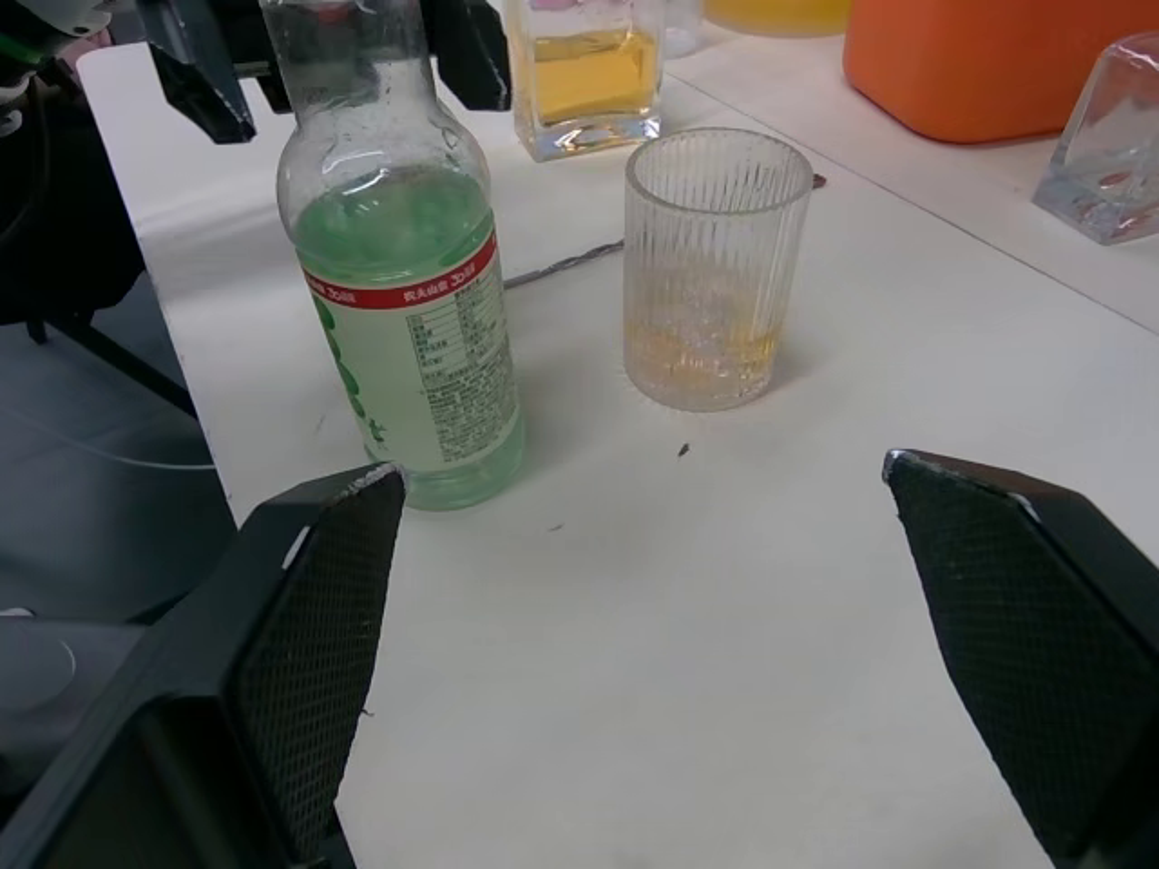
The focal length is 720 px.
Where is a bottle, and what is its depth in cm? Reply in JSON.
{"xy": [384, 207], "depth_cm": 19.2}
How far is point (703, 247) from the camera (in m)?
0.256
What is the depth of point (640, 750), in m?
0.207
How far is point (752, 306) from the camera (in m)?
0.274
